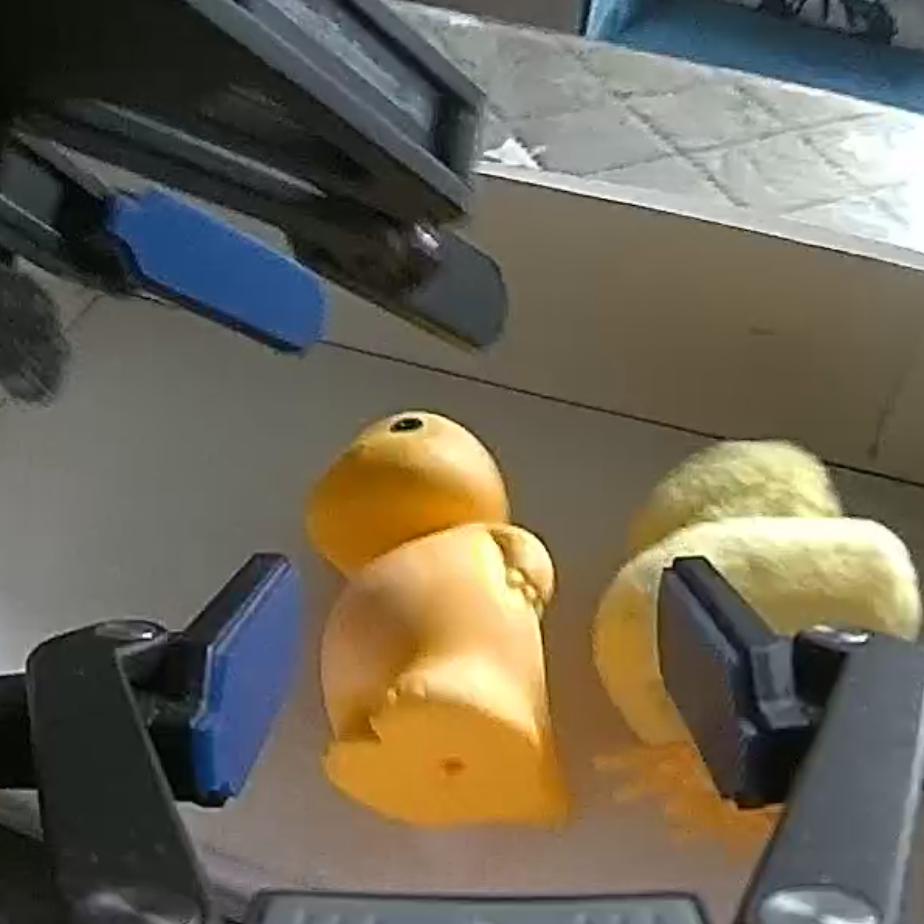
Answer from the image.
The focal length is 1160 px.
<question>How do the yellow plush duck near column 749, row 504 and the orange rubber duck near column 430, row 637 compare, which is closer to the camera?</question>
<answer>orange rubber duck</answer>
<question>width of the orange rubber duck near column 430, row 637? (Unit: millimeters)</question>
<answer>41</answer>
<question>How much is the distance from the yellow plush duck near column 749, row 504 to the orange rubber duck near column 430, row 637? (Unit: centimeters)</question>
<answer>7.4</answer>
